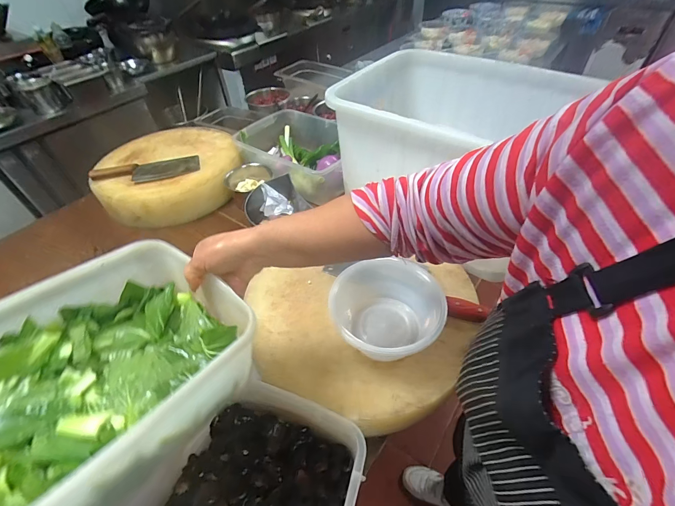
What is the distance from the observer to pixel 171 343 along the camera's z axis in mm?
378

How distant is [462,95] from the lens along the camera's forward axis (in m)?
0.818

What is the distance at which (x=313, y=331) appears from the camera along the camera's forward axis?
54.7 centimetres

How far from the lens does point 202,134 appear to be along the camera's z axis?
1.051 meters

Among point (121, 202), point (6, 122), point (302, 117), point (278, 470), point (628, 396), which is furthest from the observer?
point (6, 122)

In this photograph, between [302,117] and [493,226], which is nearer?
[493,226]

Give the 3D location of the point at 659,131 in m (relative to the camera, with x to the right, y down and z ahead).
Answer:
(0.169, -0.064, 0.170)

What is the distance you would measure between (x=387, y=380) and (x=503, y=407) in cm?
26.3

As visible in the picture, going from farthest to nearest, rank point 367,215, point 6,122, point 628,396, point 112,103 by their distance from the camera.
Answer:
1. point 112,103
2. point 6,122
3. point 367,215
4. point 628,396

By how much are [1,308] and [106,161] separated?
2.515ft

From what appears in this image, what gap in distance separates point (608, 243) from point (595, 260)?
0.013m

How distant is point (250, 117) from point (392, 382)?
3.494 feet

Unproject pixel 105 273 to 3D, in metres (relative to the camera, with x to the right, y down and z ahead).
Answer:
(-0.284, 0.025, 0.398)

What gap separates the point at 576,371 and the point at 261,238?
29.5cm

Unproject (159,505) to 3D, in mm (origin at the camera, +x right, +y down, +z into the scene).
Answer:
(-236, 336, 431)

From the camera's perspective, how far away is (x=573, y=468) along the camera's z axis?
0.181m

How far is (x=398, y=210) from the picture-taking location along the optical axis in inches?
13.34

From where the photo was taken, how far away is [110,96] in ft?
4.909

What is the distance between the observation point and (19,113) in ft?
4.296

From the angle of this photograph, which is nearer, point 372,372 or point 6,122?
point 372,372

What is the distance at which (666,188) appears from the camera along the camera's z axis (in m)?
0.168

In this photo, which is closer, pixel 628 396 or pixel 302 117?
pixel 628 396

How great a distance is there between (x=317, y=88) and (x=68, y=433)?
3.818 ft
